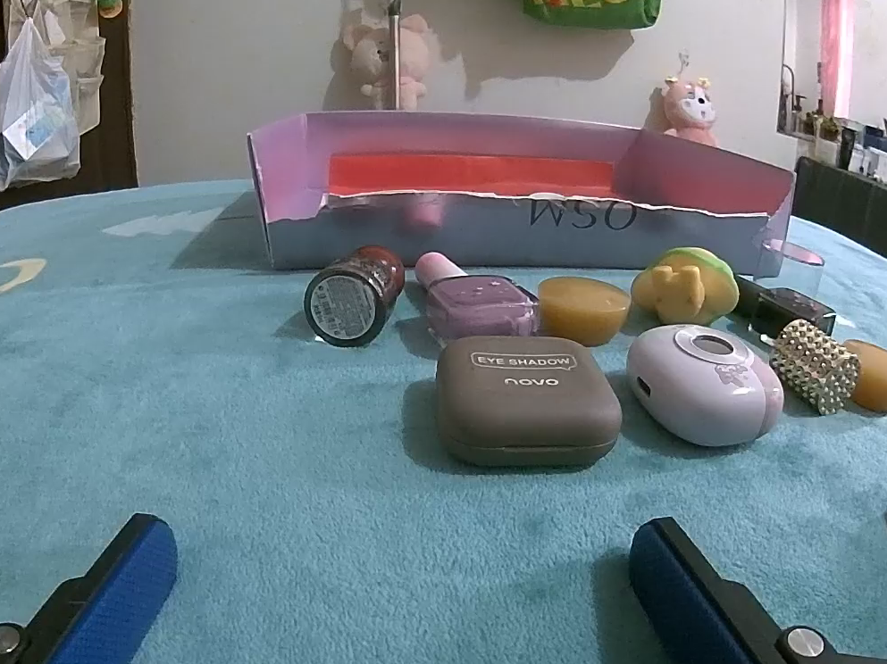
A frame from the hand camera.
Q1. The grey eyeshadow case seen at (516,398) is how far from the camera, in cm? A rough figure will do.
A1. 14 cm.

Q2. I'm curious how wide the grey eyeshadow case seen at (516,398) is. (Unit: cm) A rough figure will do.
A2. 5 cm.

